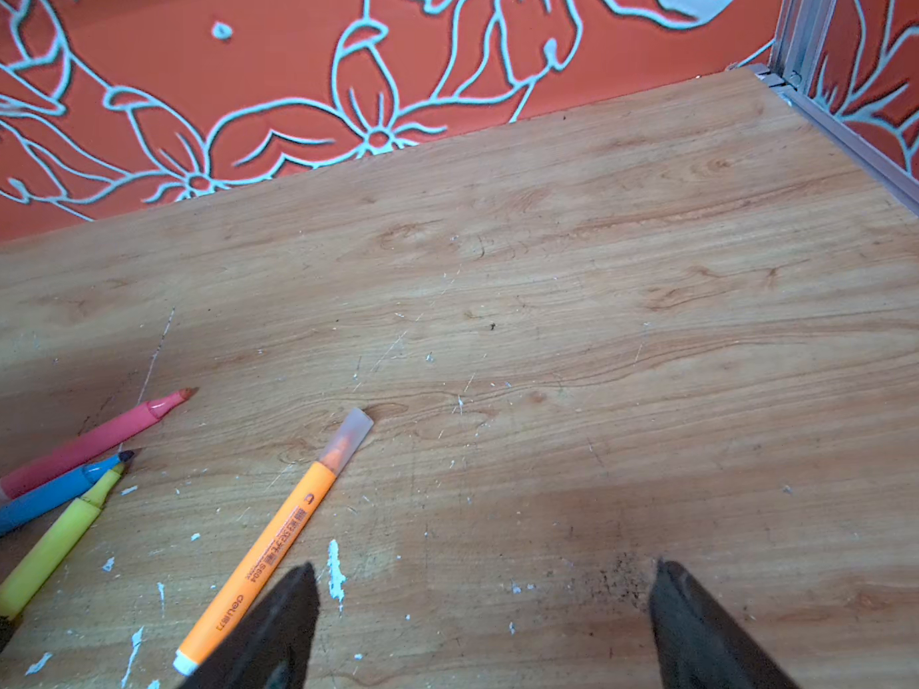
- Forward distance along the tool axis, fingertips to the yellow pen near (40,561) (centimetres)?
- about 11.1 cm
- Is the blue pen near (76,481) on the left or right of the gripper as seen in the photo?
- left
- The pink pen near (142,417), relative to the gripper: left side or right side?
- left
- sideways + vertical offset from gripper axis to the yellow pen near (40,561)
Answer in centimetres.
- 24.9 cm left and 13.5 cm down
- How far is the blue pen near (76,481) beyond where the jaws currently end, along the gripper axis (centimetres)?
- about 15.0 cm
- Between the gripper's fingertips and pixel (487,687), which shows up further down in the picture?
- pixel (487,687)
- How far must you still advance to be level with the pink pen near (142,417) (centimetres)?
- about 18.8 cm
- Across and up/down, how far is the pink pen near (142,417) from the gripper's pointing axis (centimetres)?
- 23.0 cm left and 9.9 cm down
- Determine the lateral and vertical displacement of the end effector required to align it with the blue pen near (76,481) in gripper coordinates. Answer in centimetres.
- 25.2 cm left and 11.6 cm down
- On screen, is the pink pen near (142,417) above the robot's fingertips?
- yes
